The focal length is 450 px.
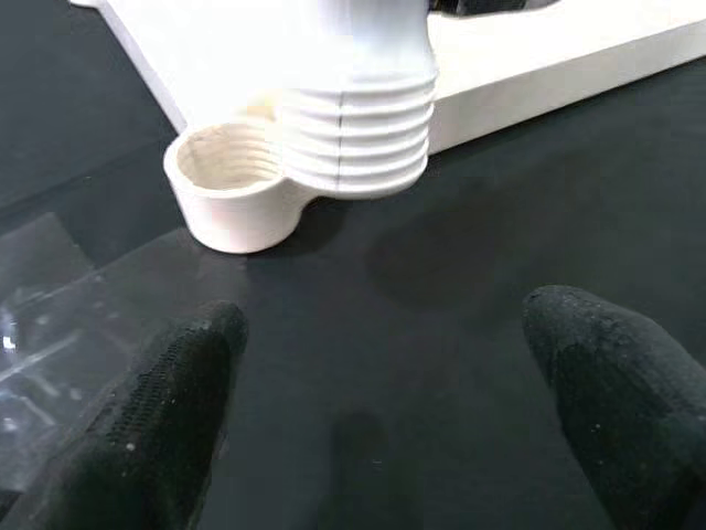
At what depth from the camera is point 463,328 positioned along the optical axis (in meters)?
0.179

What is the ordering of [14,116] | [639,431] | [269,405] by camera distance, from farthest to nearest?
[14,116] > [269,405] > [639,431]

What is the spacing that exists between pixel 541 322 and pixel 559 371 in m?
0.012

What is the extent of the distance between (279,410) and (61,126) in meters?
0.213

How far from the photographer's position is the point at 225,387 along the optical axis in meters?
0.081

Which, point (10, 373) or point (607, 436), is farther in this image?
point (10, 373)

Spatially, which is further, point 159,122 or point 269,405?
point 159,122

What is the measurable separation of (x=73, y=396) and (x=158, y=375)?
0.114m

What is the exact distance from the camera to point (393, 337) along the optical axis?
17.6 centimetres

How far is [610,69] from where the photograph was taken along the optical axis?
27.7 centimetres

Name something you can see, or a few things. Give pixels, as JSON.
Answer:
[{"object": "open round threaded socket", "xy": [228, 183]}]

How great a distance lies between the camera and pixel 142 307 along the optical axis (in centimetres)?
18.0

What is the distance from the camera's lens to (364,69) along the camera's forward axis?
117 mm

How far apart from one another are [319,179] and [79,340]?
113 mm

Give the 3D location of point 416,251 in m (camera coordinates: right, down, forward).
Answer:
(0.027, -0.006, 0.205)

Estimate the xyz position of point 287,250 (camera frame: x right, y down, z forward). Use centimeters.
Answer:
(-3.1, -0.7, 20.3)

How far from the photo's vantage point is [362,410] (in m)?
0.157

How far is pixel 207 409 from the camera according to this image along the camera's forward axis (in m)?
0.075
